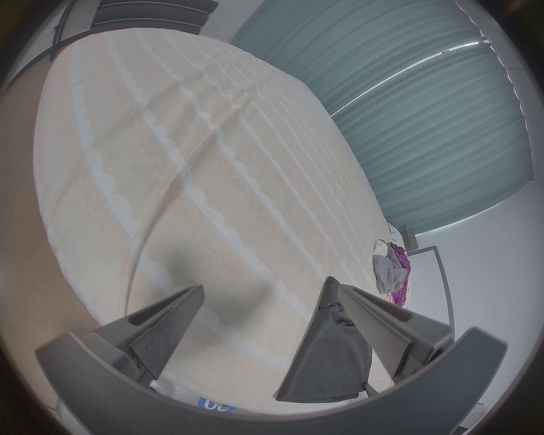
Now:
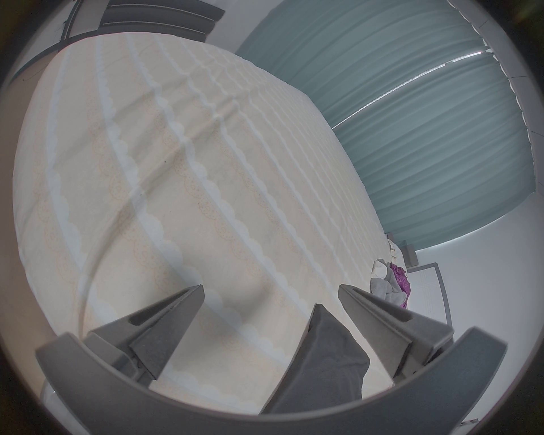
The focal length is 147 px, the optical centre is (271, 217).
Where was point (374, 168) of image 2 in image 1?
[373, 154]
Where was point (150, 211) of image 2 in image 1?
[194, 184]
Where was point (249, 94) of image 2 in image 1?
[256, 86]
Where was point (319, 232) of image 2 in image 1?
[326, 208]
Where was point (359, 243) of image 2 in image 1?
[361, 223]
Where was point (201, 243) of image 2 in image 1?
[238, 211]
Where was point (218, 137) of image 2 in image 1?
[239, 125]
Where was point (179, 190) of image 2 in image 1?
[215, 168]
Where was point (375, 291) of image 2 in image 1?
[378, 268]
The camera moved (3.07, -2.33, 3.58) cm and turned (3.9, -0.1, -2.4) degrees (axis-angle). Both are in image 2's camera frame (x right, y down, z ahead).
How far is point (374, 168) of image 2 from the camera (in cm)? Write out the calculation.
Same point in image 1: (373, 154)
Lens distortion: too large to triangulate
Estimated depth: about 123.0 cm
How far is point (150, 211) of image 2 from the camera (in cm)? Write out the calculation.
Same point in image 1: (194, 184)
Lens distortion: too large to triangulate
Estimated depth: about 11.1 cm
